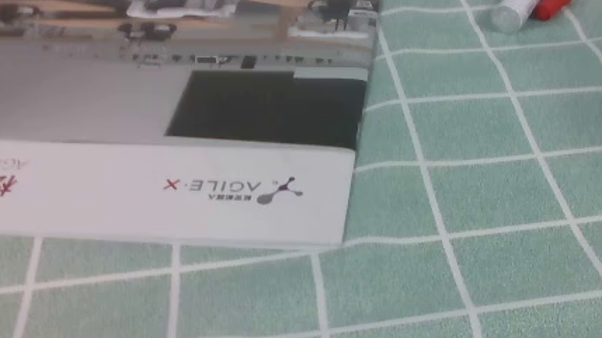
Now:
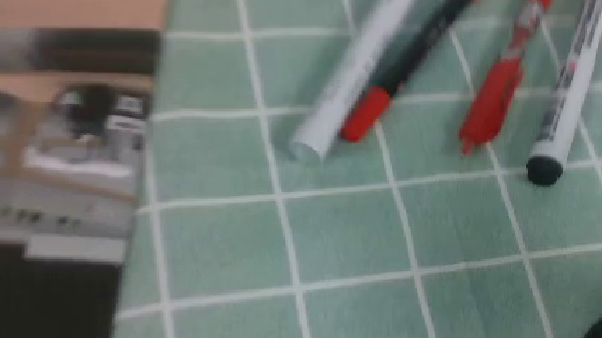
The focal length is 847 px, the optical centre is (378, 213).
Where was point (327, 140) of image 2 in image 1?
[525, 9]
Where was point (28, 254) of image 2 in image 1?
[296, 76]
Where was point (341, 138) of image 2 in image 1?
[536, 15]
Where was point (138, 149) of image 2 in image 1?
[372, 25]
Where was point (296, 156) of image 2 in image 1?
[499, 29]
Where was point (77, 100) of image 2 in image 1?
[324, 4]
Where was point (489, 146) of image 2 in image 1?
out of view
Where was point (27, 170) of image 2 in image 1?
[291, 37]
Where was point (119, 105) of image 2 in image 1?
[357, 5]
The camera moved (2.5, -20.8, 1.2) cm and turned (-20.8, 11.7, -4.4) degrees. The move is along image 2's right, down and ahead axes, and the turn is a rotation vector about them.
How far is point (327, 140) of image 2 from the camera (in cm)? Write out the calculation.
Same point in image 1: (525, 9)
Lens distortion: small
Corrected for the turn = (525, 9) rotated by (20.8, -11.7, 4.4) degrees = (390, -351)
Parallax in y = -351 − 140 = -491 px
Pixels from centre = -351 − 213 = -564 px
Depth = (focal length × move down − pixels from centre × move ahead) ÷ parallax = (847 × (-20.8) − (-564) × 1.2) ÷ (-491) = (-17617.6 − (-676.8)) ÷ (-491) = -16940.8 ÷ (-491) = 34.5 cm
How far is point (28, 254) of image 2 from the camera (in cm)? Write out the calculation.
Same point in image 1: (296, 76)
Lens distortion: small
Corrected for the turn = (296, 76) rotated by (20.8, -11.7, 4.4) degrees = (114, -307)
Parallax in y = -307 − 254 = -561 px
Pixels from centre = -307 − 213 = -520 px
Depth = (focal length × move down − pixels from centre × move ahead) ÷ parallax = (847 × (-20.8) − (-520) × 1.2) ÷ (-561) = (-17617.6 − (-624)) ÷ (-561) = -16993.6 ÷ (-561) = 30.3 cm
